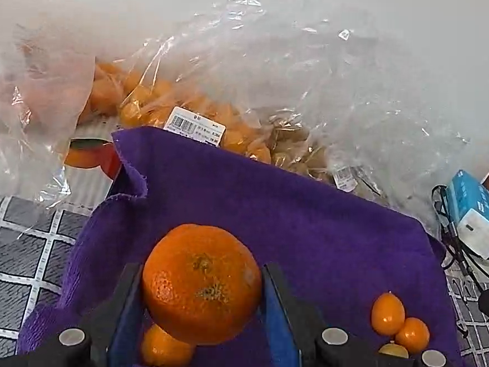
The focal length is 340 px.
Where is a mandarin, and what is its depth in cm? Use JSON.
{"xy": [201, 283], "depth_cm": 10.0}
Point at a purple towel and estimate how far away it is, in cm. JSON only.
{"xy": [318, 221], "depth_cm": 32.7}
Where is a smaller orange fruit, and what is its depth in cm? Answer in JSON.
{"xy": [163, 348], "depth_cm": 17.3}
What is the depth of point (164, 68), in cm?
33.8
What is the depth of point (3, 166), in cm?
23.0
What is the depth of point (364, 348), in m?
0.069
